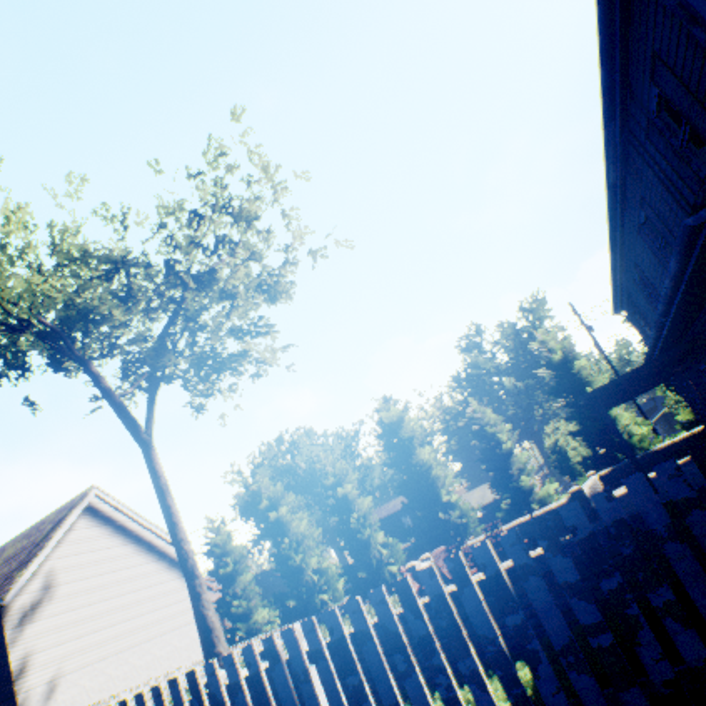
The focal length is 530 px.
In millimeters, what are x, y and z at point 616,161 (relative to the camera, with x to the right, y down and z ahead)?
(5693, -4136, 11731)

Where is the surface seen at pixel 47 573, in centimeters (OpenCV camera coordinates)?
(-1327, 958, 2278)

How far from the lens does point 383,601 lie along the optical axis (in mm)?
3692

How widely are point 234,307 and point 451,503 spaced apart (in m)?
19.5

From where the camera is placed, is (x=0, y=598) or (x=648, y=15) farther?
(x=0, y=598)

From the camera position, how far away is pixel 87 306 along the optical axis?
22.7 m

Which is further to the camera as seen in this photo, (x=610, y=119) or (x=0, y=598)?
(x=0, y=598)

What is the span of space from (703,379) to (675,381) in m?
5.88

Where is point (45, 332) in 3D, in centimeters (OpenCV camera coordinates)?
(-1254, -78, 2159)

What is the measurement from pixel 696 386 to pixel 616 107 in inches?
512

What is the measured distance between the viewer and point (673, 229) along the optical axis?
38.1 feet

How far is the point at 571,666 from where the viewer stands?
10.3ft

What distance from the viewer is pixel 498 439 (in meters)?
32.0

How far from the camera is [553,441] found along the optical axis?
48859 mm

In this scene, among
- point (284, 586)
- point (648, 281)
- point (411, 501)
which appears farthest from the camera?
point (284, 586)

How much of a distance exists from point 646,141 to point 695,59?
3314 mm

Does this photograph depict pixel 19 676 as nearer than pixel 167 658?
Yes

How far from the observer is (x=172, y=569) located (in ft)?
93.2

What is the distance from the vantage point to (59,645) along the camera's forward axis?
70.9 ft

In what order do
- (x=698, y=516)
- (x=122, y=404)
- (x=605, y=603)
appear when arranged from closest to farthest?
(x=698, y=516)
(x=605, y=603)
(x=122, y=404)

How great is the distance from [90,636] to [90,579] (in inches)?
96.2

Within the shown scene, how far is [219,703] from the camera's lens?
4.12 m

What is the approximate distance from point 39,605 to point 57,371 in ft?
32.5
